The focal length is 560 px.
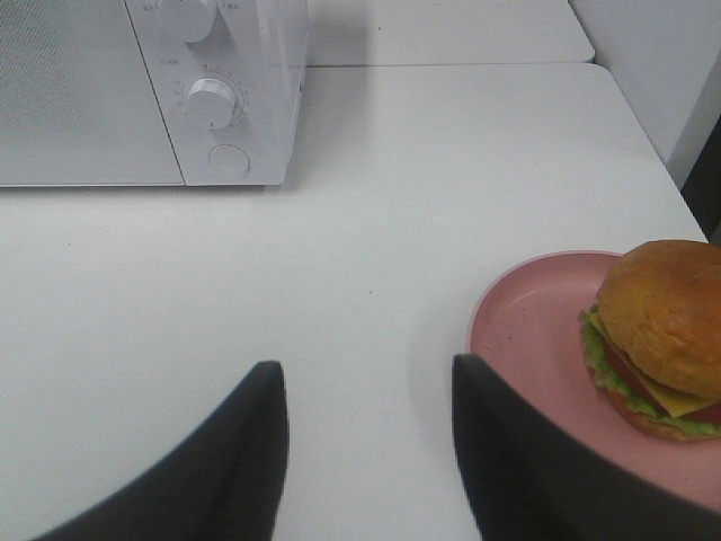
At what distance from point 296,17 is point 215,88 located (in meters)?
0.21

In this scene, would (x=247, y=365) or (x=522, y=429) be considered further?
(x=247, y=365)

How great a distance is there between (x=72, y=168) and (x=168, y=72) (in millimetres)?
144

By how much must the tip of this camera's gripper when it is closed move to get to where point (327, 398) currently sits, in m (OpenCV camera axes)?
(-0.023, 0.070, 0.266)

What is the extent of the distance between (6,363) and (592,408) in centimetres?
41.0

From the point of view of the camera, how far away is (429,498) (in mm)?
340

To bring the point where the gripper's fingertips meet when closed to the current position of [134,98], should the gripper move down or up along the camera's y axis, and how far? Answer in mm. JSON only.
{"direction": "up", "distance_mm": 151}

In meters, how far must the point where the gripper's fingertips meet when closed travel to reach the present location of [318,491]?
0.25

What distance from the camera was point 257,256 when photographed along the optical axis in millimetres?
479

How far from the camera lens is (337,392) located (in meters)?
0.39

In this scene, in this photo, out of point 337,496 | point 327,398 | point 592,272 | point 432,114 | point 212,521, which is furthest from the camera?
point 432,114

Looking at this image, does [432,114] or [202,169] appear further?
[432,114]

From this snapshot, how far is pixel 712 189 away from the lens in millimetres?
595

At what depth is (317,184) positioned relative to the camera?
21.38 inches

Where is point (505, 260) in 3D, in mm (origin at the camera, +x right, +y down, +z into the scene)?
(120, 9, 470)

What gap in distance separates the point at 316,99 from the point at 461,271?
0.963 ft

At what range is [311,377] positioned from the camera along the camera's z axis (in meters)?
0.40

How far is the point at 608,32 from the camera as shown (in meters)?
0.68

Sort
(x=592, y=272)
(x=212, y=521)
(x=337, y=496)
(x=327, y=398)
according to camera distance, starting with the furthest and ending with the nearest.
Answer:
1. (x=592, y=272)
2. (x=327, y=398)
3. (x=337, y=496)
4. (x=212, y=521)

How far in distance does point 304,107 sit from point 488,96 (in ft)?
0.68

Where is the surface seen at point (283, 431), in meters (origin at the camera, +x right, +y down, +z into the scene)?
(-0.016, 0.037, 0.115)

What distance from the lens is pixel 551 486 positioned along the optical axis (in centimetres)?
7.0

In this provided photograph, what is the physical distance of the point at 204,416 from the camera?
379 millimetres

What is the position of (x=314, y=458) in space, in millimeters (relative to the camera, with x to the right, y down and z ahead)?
(-29, 131, 358)

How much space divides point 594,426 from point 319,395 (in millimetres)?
180

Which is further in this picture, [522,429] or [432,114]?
[432,114]

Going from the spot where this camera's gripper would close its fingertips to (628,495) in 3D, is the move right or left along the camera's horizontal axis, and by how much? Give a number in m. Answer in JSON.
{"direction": "right", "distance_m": 0.031}
